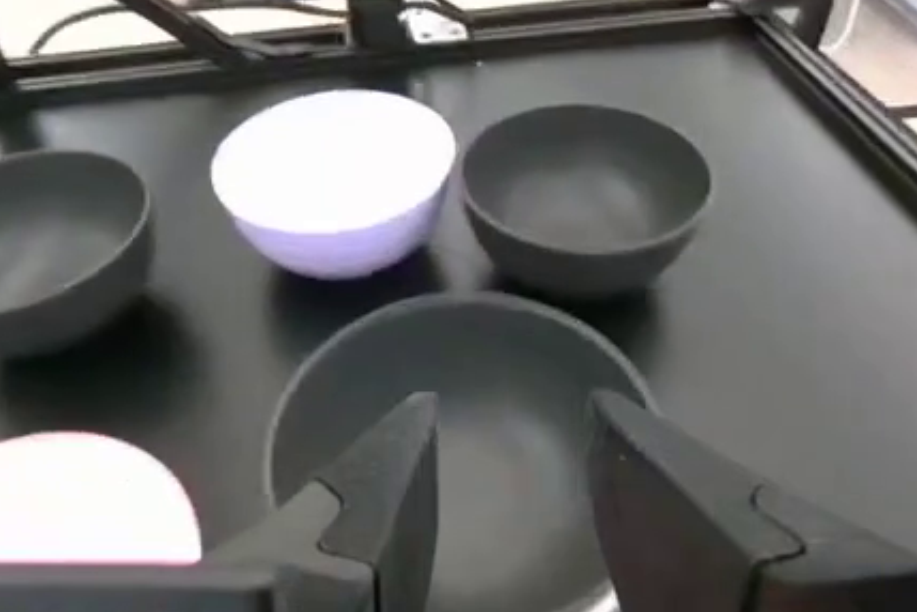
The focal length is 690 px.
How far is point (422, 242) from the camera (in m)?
0.427
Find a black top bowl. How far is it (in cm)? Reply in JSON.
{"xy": [584, 178], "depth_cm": 47.7}
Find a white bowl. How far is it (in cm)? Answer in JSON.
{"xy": [334, 165], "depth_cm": 48.2}
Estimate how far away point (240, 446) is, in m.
0.363
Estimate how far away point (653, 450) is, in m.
0.082
